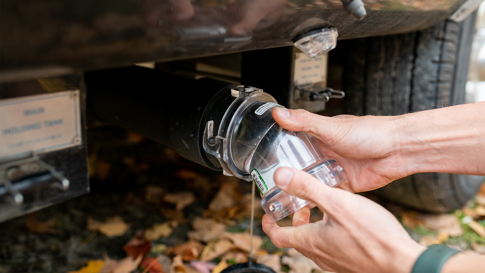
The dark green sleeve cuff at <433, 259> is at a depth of 0.425 meters.
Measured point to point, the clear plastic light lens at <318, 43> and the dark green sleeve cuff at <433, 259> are 0.238 meters apart.
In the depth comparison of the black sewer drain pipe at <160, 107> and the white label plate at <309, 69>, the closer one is the black sewer drain pipe.
